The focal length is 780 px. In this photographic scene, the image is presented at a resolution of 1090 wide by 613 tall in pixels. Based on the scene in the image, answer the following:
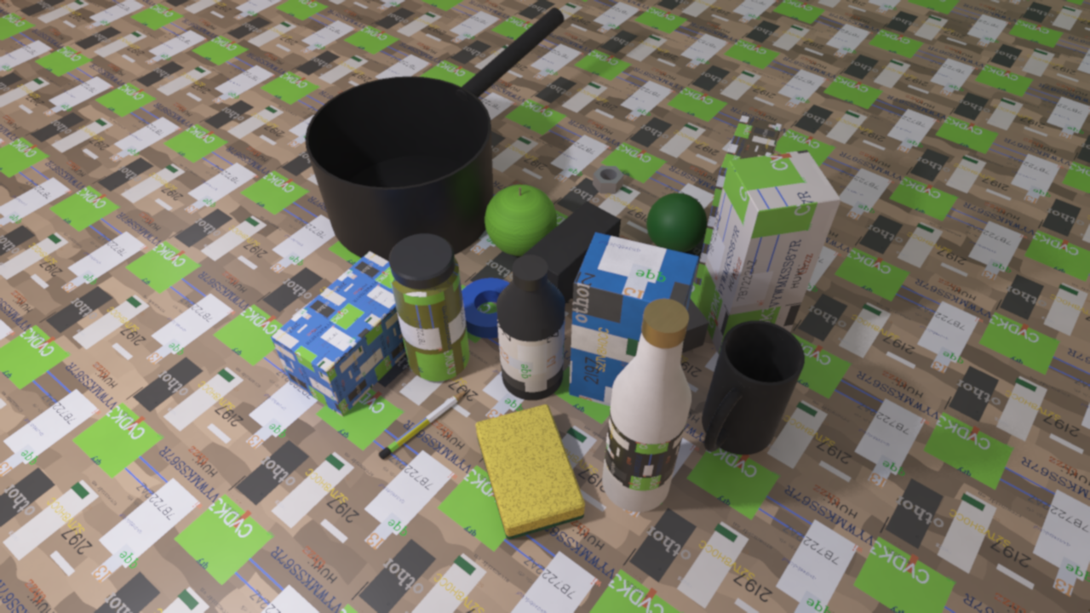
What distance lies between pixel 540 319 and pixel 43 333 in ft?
1.750

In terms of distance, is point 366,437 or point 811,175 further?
point 366,437

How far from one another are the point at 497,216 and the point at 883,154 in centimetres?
51.9

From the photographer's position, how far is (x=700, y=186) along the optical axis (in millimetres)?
954

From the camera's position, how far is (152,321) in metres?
0.815

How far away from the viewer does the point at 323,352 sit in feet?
2.284

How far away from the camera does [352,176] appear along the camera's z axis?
37.71 inches

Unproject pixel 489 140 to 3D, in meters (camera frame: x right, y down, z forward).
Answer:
(-0.060, -0.178, 0.831)

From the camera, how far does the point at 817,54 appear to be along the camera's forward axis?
3.752 ft

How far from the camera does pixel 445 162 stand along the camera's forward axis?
3.208ft

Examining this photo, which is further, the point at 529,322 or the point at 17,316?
the point at 17,316

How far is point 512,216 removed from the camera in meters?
0.823

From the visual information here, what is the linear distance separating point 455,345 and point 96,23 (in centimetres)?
90.6

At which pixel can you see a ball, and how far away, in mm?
[677, 222], 830 mm

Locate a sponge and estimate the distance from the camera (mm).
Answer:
(529, 472), 672 mm

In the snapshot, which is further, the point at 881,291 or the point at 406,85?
the point at 406,85

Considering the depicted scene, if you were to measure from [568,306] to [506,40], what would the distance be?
0.533m

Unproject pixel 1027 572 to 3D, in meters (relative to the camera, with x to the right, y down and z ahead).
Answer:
(0.397, 0.219, 0.640)

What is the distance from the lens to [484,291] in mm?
817
